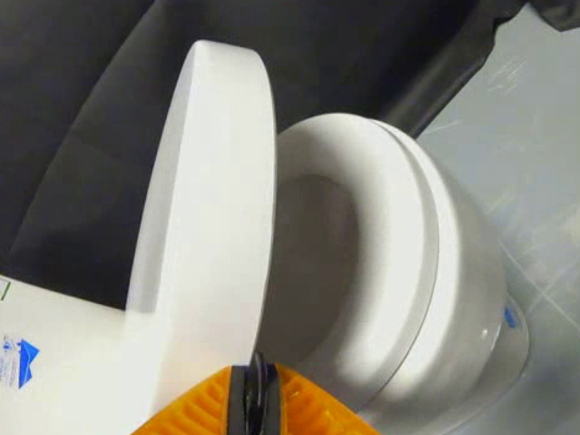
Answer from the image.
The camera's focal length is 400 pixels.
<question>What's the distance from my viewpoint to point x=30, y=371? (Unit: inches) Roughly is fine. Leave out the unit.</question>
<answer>16</answer>
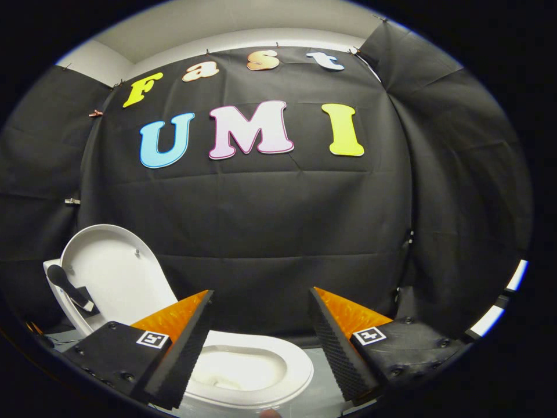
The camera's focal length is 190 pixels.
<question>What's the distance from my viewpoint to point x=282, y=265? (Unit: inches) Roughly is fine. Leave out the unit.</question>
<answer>30</answer>
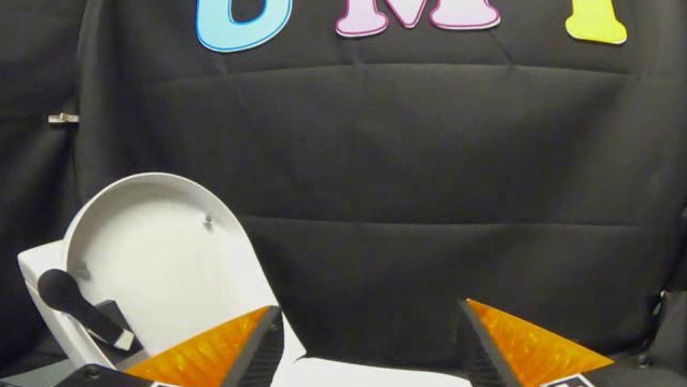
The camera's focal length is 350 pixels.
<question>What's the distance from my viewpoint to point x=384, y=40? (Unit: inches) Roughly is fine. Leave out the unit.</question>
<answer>27</answer>
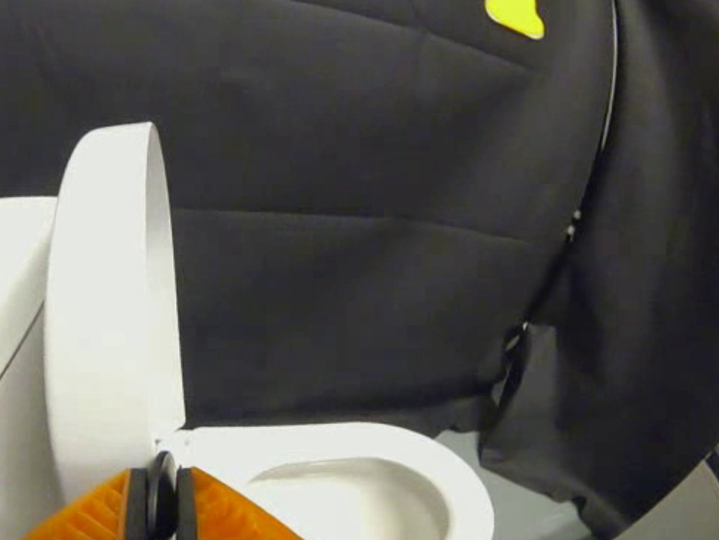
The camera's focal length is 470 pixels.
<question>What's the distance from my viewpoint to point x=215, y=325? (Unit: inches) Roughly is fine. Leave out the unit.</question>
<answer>33</answer>
